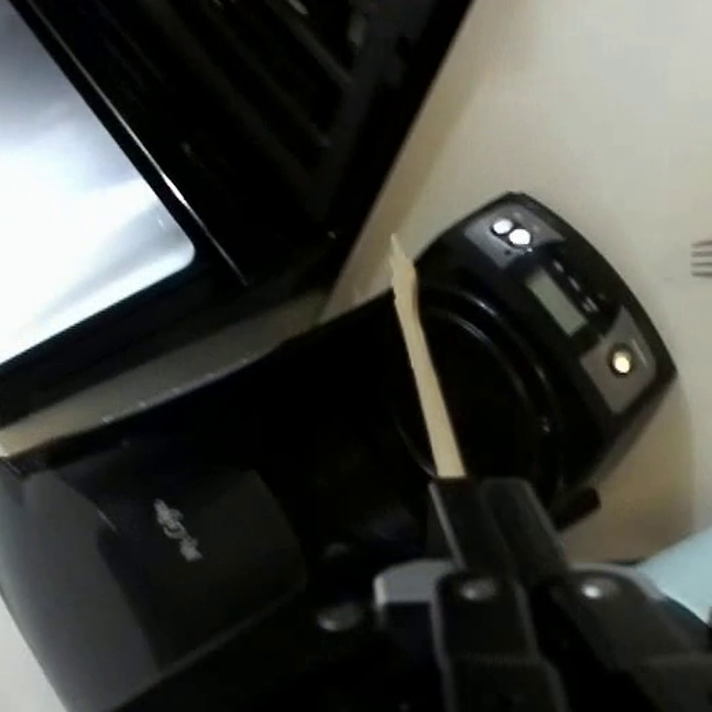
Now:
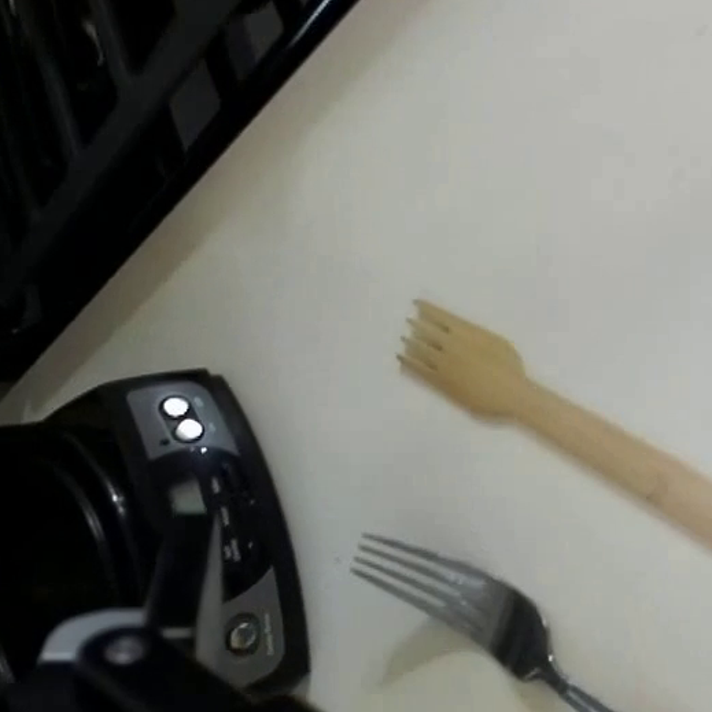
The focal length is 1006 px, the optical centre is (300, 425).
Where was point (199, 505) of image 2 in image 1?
[550, 285]
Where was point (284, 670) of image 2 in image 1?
[659, 376]
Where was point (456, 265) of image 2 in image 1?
[693, 26]
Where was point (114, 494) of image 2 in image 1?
[483, 305]
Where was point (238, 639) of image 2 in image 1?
[620, 365]
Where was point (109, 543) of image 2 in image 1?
[494, 342]
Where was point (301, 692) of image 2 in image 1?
[675, 388]
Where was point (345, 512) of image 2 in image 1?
[665, 240]
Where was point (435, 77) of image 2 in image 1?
out of view
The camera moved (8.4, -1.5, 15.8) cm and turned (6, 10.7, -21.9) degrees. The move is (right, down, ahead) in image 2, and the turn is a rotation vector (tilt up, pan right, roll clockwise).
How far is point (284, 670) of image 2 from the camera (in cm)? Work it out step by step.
Match in image 1: (659, 376)
Lens distortion: small
With the camera's turn undone = (659, 376) rotated by (-6, -10.7, 21.9) degrees = (437, 576)
Disparity in x = 437 − 284 = 153 px
Pixels from centre = 437 − 300 = 137 px
Depth = (focal length × move right − pixels from centre × move ahead) / disparity = (1006 × 8.4 − 137 × 15.8) / 153 = (8450.4 − 2164.6) / 153 = 6285.8 / 153 = 41.1 cm
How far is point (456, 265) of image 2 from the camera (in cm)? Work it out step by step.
Match in image 1: (693, 26)
Lens distortion: small
With the camera's turn undone = (693, 26) rotated by (-6, -10.7, 21.9) degrees = (574, 286)
Disparity in x = 574 − 456 = 118 px
Pixels from centre = 574 − 300 = 274 px
Depth = (focal length × move right − pixels from centre × move ahead) / disparity = (1006 × 8.4 − 274 × 15.8) / 118 = (8450.4 − 4329.2) / 118 = 4121.2 / 118 = 34.9 cm
